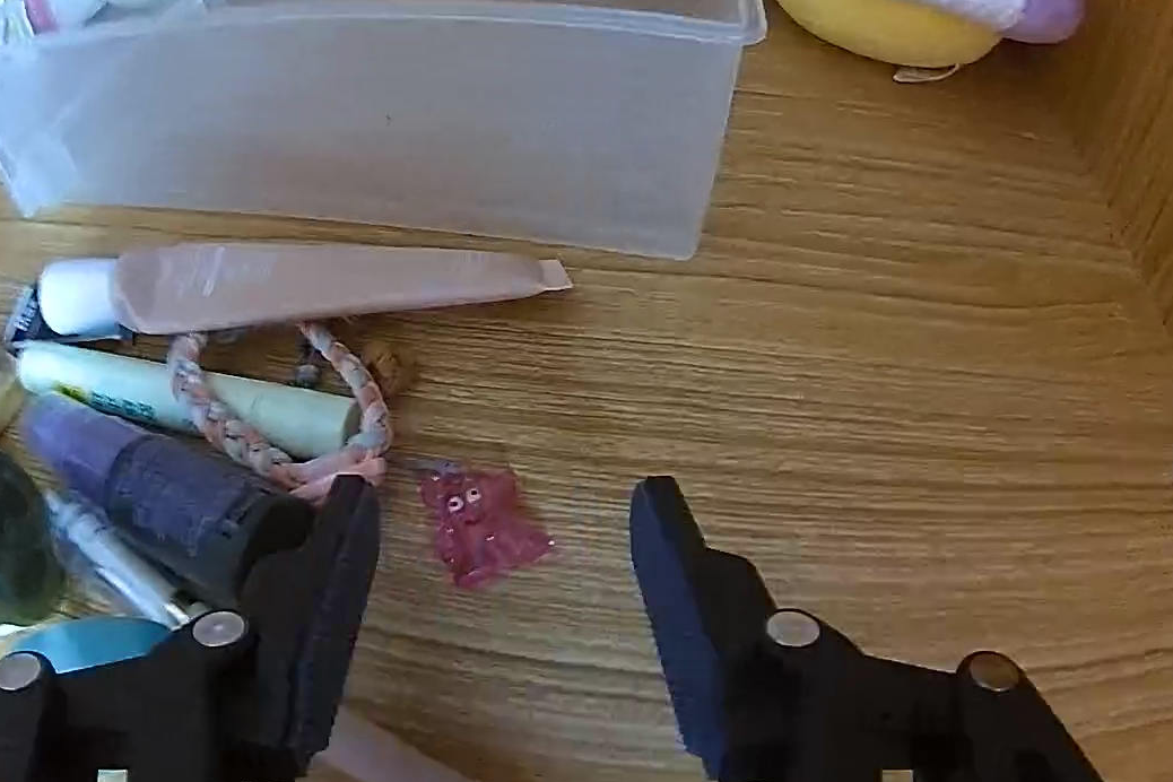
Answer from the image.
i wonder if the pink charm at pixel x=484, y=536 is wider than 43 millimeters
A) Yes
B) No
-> B) No
